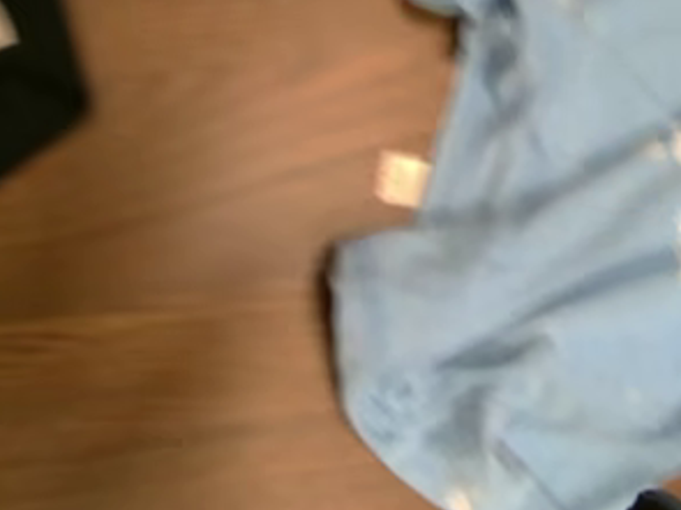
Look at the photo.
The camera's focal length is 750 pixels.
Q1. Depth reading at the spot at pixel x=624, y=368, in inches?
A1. 17.7 inches

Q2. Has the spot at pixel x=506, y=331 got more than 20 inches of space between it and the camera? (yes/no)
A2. no

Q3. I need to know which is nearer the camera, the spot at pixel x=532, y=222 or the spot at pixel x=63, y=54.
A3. the spot at pixel x=63, y=54

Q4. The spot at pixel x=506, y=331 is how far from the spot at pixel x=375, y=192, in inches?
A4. 4.3 inches

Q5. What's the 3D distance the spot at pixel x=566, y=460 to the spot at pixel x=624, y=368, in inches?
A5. 2.5 inches

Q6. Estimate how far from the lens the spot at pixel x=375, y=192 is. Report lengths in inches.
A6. 16.4 inches

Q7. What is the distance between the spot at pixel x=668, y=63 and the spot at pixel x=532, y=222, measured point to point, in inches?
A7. 4.9 inches

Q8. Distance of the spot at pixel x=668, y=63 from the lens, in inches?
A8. 17.7 inches

